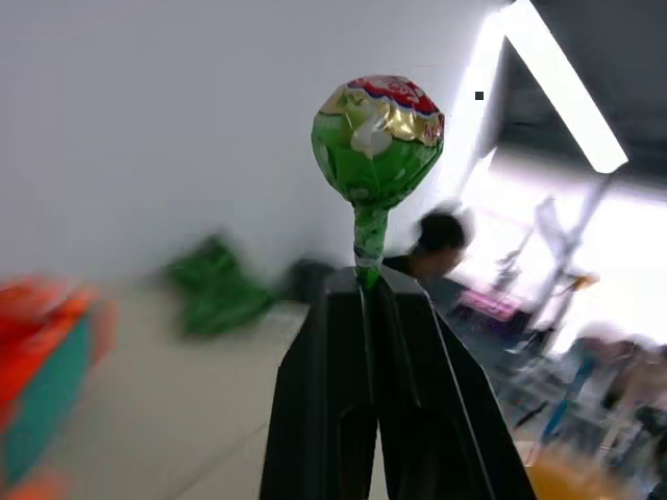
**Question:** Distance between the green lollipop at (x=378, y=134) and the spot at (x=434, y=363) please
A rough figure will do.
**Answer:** 4 centimeters

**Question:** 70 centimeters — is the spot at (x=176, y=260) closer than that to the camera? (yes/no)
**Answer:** no

